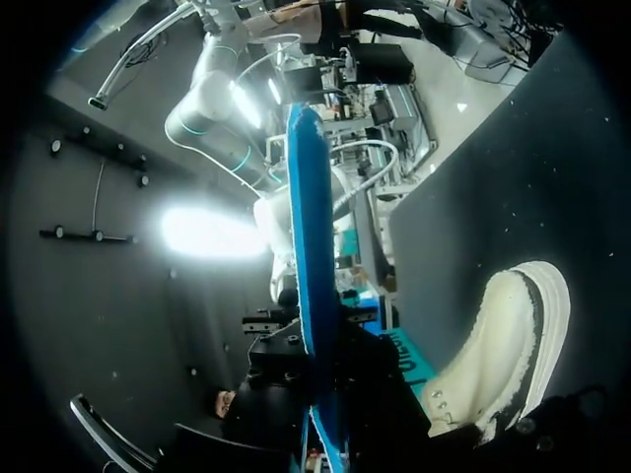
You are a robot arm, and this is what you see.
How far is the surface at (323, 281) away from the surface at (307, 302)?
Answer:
0.4 in.
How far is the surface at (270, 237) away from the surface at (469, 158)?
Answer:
13.2 in.
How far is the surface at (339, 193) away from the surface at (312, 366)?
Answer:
13.2 in.
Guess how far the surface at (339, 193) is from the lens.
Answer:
14.8 in.
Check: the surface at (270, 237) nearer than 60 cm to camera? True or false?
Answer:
True.
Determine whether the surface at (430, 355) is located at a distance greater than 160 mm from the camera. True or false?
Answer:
True.
